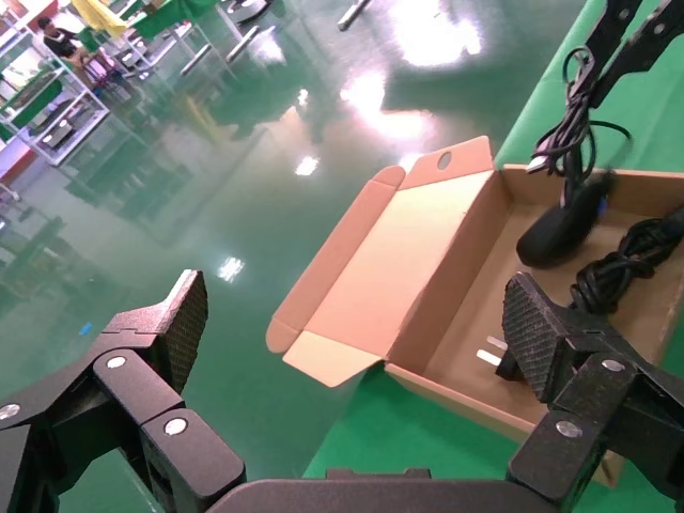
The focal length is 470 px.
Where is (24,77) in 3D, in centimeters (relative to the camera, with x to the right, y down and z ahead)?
(-358.7, -202.1, 510.5)

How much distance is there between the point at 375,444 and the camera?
429 mm

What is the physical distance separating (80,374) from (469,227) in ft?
1.389

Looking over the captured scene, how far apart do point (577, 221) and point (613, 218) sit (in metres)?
0.054

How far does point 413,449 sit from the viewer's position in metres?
0.407

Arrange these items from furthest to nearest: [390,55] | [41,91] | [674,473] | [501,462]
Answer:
[41,91] > [390,55] > [501,462] > [674,473]

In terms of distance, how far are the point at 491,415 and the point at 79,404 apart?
0.990 feet

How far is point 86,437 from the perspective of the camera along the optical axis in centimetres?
10.0

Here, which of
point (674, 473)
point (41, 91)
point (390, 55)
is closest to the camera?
point (674, 473)

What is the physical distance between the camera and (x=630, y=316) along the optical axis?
0.381 meters

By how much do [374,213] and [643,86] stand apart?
339mm

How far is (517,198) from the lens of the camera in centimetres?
51.1

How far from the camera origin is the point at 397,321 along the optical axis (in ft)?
1.498

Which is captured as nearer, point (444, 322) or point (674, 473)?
point (674, 473)

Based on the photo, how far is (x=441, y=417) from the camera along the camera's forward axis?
412mm

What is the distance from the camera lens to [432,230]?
0.510m

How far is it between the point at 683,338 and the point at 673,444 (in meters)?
0.322

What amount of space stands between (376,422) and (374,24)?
3.546 meters

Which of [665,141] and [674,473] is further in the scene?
[665,141]

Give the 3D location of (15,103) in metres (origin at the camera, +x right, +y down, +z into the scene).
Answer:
(-3.698, -1.738, 5.118)

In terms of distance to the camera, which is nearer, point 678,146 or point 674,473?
point 674,473

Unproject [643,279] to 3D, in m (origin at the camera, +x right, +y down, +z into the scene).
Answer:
(0.250, 0.019, 0.392)

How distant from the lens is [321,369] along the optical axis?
18.24 inches
